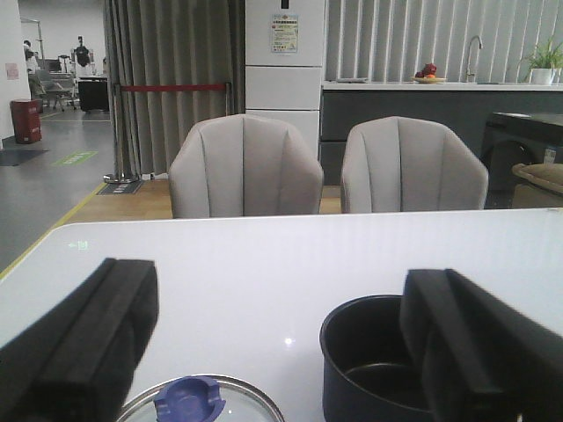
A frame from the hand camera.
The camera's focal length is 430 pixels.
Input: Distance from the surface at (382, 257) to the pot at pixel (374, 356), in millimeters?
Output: 308 millimeters
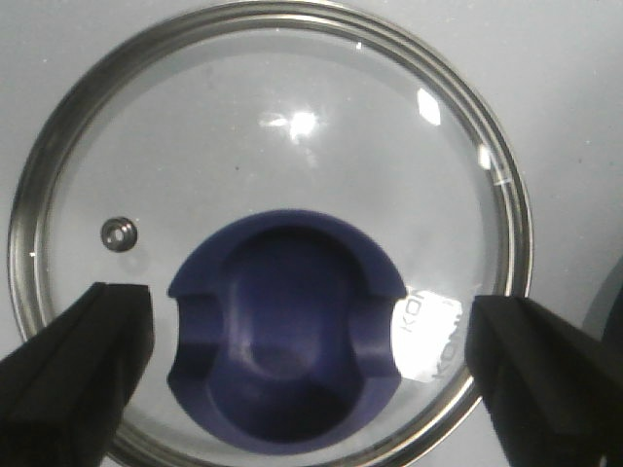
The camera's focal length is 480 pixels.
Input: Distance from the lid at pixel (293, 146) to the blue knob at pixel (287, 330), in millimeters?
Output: 67 millimeters
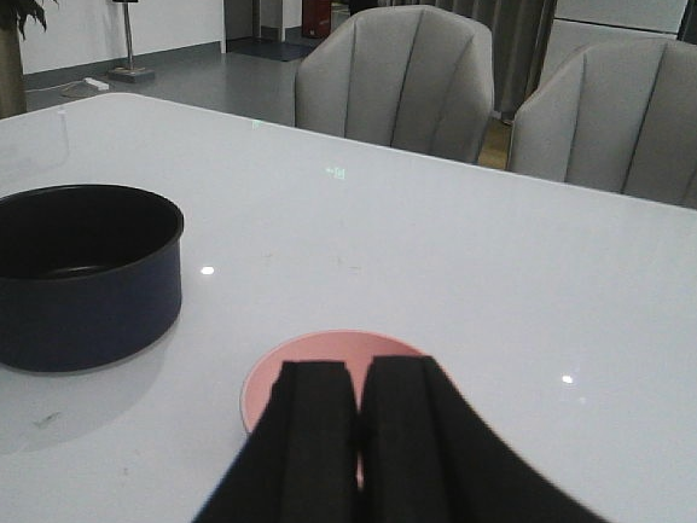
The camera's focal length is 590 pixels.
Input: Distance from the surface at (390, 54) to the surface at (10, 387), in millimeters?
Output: 1202 millimeters
